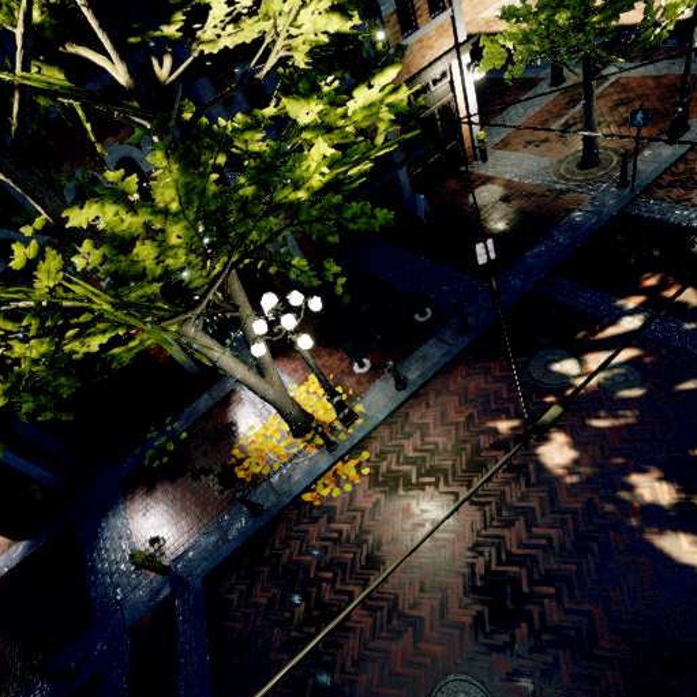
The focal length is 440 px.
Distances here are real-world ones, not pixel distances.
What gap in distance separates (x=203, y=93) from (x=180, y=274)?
19.0 feet

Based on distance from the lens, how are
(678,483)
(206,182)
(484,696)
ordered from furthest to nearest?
(678,483) > (484,696) > (206,182)

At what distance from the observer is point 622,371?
8136 mm

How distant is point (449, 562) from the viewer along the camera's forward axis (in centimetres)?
699

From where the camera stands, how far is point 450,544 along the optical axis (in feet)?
23.5

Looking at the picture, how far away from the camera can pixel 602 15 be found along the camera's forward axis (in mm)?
9474

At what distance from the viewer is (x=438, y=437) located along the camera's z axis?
338 inches

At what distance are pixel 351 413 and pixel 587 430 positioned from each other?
14.4 feet

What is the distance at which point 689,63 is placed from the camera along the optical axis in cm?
1074

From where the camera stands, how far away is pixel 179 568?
8.51m

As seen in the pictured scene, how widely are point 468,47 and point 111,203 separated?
39.8ft

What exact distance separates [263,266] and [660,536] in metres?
10.8

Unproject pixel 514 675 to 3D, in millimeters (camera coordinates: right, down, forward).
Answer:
(2237, 4434, 5761)

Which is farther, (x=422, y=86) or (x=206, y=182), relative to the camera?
(x=422, y=86)

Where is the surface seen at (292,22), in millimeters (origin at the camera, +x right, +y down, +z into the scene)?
(-791, -4492, 6240)

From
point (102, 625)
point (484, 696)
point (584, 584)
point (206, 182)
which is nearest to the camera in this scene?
point (206, 182)

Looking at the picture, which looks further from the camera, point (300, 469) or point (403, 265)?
point (403, 265)

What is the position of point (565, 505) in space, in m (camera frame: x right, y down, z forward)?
(3.45, 2.52, 6.96)

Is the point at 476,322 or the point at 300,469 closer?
the point at 300,469

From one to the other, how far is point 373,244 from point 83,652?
39.9 ft

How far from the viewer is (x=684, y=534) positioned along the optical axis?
618 cm

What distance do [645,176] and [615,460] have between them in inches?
310

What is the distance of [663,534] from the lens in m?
6.27
